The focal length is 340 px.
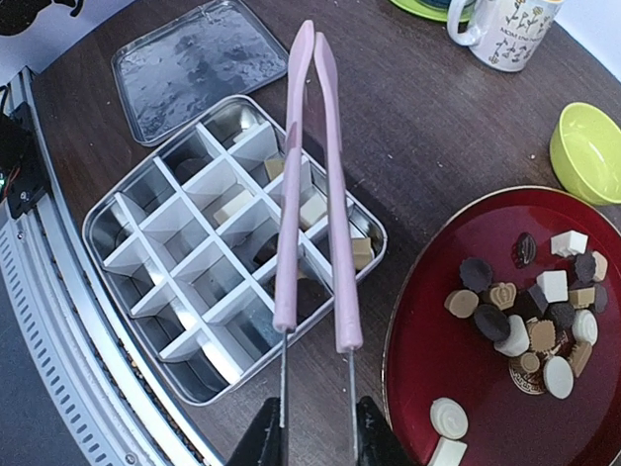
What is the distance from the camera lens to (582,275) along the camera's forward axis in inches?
9.24

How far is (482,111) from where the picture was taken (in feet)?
1.021

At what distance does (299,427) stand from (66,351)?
9.23 inches

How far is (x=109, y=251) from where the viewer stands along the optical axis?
255 millimetres

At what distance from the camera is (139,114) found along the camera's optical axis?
32.7 centimetres

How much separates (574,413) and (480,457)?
10.6cm

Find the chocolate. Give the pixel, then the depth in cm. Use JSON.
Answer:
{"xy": [536, 313], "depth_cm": 22.6}

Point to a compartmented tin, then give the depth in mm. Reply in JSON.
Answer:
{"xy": [140, 283], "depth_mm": 271}

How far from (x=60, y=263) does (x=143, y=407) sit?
0.566 ft

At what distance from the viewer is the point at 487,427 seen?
8.79 inches

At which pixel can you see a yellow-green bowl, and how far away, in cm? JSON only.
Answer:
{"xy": [590, 149], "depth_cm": 27.6}

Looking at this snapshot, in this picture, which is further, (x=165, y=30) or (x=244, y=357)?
(x=165, y=30)

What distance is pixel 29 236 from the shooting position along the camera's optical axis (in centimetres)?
29.3

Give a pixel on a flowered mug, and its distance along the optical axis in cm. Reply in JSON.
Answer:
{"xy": [501, 31], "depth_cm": 27.2}

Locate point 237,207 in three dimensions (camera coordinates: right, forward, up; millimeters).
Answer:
(-59, 268, 21)

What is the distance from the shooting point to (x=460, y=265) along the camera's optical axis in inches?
9.67

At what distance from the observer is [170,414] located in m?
0.243

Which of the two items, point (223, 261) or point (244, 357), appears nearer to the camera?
point (244, 357)

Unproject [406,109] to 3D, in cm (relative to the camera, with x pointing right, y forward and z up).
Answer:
(9.7, 31.4, 12.5)

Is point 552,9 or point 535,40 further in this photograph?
point 535,40

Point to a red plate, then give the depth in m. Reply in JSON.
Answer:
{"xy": [437, 352], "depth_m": 0.245}

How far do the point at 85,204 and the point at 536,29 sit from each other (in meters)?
0.514
